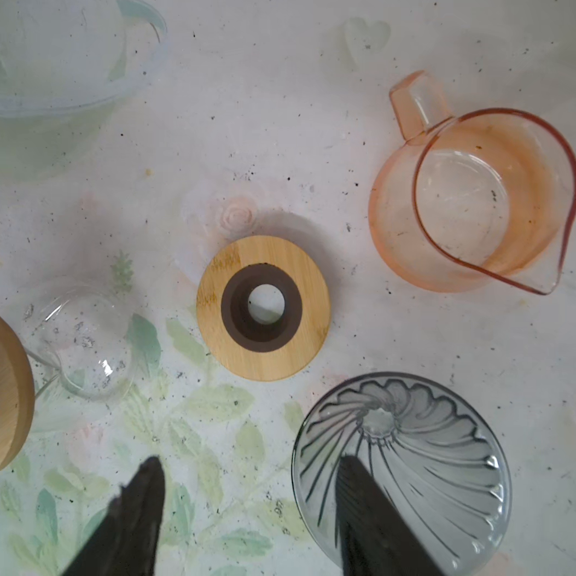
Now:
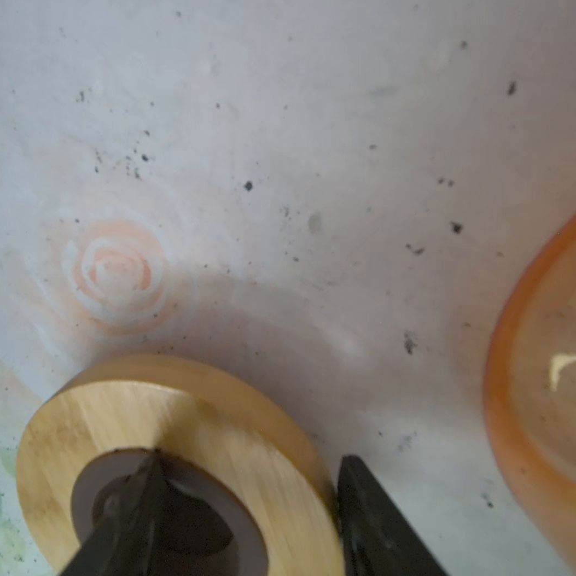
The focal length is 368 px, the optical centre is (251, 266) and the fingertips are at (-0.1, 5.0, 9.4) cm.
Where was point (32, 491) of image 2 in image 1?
[204, 292]
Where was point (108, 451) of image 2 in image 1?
[245, 266]
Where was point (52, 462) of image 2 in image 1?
[219, 275]
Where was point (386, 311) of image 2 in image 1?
[338, 216]
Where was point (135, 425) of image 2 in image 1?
[259, 252]
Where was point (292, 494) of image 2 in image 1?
[312, 263]
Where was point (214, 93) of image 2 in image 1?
[277, 151]
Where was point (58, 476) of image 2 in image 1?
[220, 282]
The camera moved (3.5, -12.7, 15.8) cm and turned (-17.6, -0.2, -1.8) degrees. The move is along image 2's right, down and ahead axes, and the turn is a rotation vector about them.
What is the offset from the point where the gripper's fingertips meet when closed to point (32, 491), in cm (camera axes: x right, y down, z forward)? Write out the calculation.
In image 1: (204, 292)
Lens distortion: small
With the camera's turn undone = (204, 292) rotated by (17.6, 0.2, 1.8) degrees = (205, 176)
Disparity in y = 176 - 491 = -315 px
Pixels from centre = 176 - 266 = -90 px
Depth = (focal length × move down - pixels from centre × move ahead) / disparity = (368 × (-12.7) - (-90) × 15.8) / (-315) = (-4673.6 - (-1422)) / (-315) = -3251.6 / (-315) = 10.3 cm
Right of the camera ≈ -6.1 cm
Down from the camera ≈ 5.9 cm
From the fingertips = (right, down, depth) - fingertips = (-6.1, 5.9, 10.3) - (-0.1, 5.0, 9.4) = (-6.0, 0.9, 0.9) cm
Between the fingers? no
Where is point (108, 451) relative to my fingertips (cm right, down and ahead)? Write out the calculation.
In image 1: (245, 266)
Lens distortion: small
With the camera's turn undone = (245, 266) rotated by (17.6, 0.2, 1.8) degrees = (248, 149)
Disparity in y = 149 - 451 = -302 px
Pixels from centre = 149 - 266 = -117 px
Depth = (focal length × move down - pixels from centre × move ahead) / disparity = (368 × (-12.7) - (-117) × 15.8) / (-302) = (-4673.6 - (-1848.6)) / (-302) = -2825 / (-302) = 9.4 cm
Right of the camera ≈ -3.6 cm
Down from the camera ≈ 4.4 cm
From the fingertips = (right, down, depth) - fingertips = (-3.6, 4.4, 9.4) - (-0.1, 5.0, 9.4) = (-3.5, -0.6, 0.0) cm
Between the fingers? maybe
